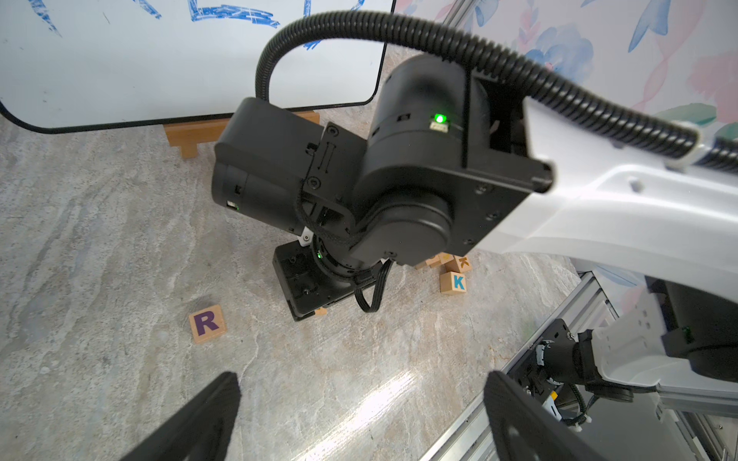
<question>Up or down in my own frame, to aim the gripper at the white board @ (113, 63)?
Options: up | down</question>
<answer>up</answer>
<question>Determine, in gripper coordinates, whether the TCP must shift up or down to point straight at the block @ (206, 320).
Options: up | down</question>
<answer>down</answer>
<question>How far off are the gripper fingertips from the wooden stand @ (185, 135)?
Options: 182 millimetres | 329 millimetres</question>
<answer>329 millimetres</answer>
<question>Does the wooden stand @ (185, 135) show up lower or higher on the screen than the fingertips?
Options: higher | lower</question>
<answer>higher</answer>
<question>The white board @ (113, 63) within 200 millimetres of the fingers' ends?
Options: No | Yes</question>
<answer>No</answer>
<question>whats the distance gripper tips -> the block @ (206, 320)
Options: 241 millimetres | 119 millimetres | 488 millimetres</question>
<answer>241 millimetres</answer>
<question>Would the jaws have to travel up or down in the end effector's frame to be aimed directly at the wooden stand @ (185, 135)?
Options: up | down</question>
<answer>up</answer>
